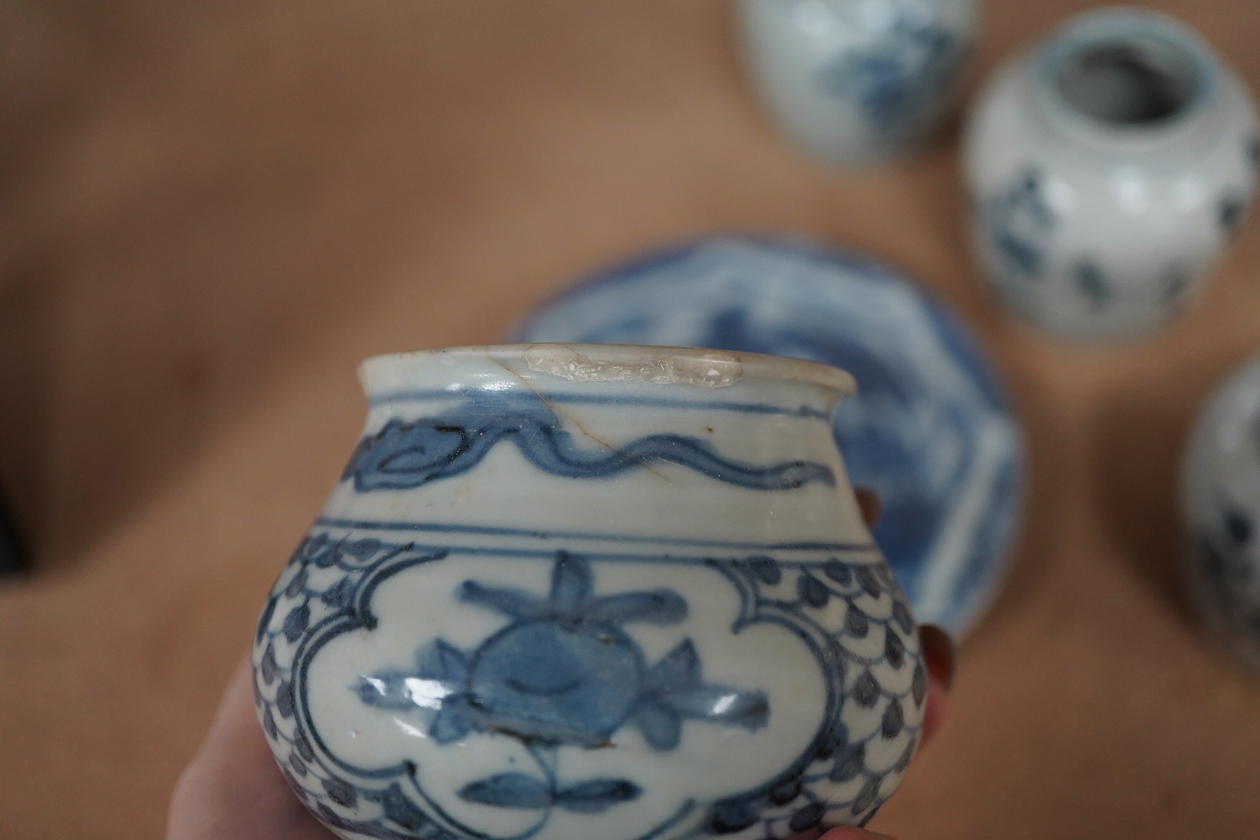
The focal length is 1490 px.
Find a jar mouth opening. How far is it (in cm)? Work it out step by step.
Pixel: (616, 363)
Opposite edges: (367, 359), (851, 378)
Size in the image = sqrt((851 - 367)^2 + (378 - 359)^2) = 484 px
Actual size: about 7.3 cm
Distance from the camera = focal length * actual size / size in the image = 1490 * 7.3 / 484 = 22.5 cm
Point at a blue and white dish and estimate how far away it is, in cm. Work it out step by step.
Pixel: (894, 411)
Opposite edges: (663, 252), (1018, 520)
Size in the image = sqrt((1018 - 663)^2 + (520 - 252)^2) = 445 px
Actual size: about 12.8 cm
Distance from the camera = focal length * actual size / size in the image = 1490 * 12.8 / 445 = 42.9 cm
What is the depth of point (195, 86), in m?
0.545
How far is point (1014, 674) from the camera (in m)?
0.393
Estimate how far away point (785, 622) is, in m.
0.220
